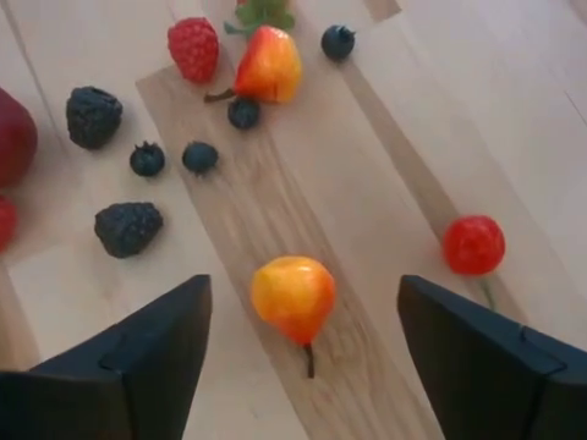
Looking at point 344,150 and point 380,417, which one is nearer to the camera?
point 380,417

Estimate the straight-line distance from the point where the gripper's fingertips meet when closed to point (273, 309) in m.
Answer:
0.037

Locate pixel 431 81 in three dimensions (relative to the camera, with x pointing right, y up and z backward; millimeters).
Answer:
(65, 66, -191)

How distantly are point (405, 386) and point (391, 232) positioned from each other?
6.4 centimetres

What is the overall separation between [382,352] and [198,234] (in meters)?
0.093

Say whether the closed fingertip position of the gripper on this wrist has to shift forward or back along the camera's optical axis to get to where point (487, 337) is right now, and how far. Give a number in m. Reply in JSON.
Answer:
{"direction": "back", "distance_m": 0.038}

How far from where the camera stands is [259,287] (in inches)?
5.76

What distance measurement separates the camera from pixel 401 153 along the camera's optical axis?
18.3cm

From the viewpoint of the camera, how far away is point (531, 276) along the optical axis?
0.572 feet

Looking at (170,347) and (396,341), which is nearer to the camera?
(170,347)

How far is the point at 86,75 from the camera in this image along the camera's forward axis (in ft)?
0.610

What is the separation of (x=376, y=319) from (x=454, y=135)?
92 millimetres

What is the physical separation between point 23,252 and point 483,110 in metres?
0.220

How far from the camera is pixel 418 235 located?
0.578 ft

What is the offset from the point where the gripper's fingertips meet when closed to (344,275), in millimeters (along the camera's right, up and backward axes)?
(16, -4, -62)

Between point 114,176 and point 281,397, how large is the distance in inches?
4.80

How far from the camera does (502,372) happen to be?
0.222 ft

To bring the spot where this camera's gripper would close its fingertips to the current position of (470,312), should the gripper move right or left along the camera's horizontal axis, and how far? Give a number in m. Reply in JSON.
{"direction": "right", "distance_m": 0.031}

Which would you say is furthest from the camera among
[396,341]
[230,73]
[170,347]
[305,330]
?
[230,73]

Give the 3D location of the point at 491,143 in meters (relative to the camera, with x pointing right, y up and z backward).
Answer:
(0.091, 0.035, -0.185)

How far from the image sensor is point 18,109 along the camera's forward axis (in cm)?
16.0

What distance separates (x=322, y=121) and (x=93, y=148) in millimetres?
105

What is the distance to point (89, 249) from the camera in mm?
171

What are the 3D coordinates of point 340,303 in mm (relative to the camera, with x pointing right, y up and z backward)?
(20, -36, -170)

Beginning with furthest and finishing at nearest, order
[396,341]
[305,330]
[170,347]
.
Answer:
[396,341] → [305,330] → [170,347]

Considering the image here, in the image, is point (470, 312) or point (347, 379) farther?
point (347, 379)

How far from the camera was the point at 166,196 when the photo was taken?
0.176 meters
